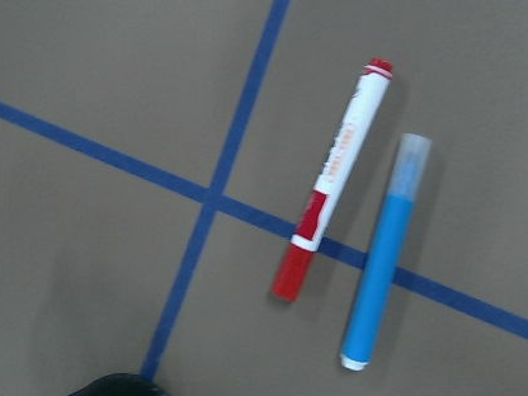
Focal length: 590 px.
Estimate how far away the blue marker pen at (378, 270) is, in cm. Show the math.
True size ≈ 13.2 cm
Opposite edges: (351, 369), (417, 136)
Apparent size = √((417 − 351)² + (369 − 136)²) = 242 px
Depth = focal length × true size / apparent size = 590 × 13.2 / 242 = 32.2 cm
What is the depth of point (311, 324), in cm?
33.7
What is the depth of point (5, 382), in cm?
38.1
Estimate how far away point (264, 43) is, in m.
0.35
